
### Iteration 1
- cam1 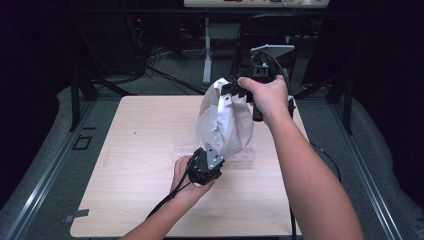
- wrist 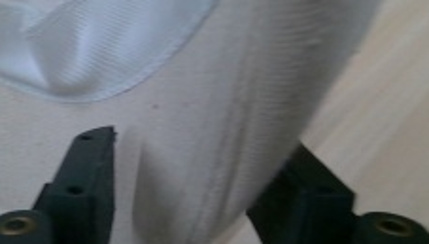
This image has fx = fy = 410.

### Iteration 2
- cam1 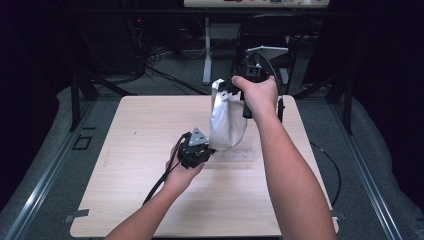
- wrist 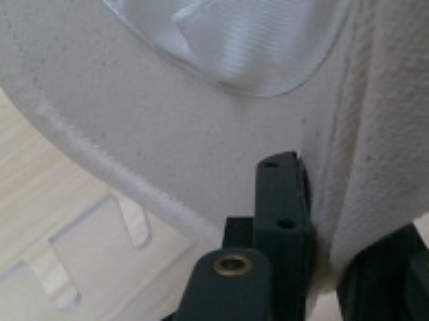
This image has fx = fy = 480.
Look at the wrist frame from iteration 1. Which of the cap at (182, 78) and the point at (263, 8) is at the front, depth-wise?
point at (263, 8)
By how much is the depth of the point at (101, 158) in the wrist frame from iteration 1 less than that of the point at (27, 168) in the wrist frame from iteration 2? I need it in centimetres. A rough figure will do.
20
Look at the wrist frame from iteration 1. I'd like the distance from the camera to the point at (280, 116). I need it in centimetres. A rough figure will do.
9
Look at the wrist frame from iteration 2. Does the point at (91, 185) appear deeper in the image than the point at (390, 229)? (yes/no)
yes
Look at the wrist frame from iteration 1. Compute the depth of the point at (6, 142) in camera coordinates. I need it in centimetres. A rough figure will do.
17
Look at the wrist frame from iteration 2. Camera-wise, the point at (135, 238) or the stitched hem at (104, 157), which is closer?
stitched hem at (104, 157)
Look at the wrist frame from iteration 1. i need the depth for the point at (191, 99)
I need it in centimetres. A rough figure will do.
11
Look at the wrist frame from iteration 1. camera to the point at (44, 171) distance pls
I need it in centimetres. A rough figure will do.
17
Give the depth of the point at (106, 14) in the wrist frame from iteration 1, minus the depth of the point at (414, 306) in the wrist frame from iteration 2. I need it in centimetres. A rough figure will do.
8
